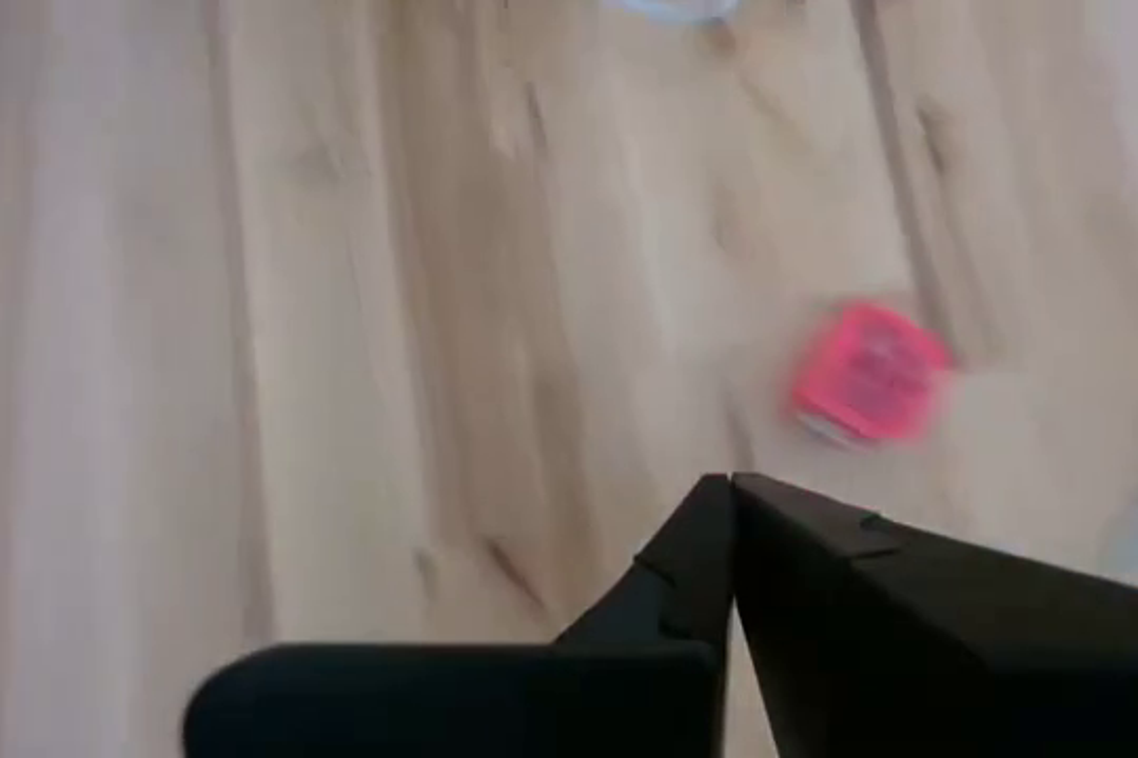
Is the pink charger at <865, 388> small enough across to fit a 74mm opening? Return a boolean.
True
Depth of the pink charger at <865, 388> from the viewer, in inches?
About 8.9in
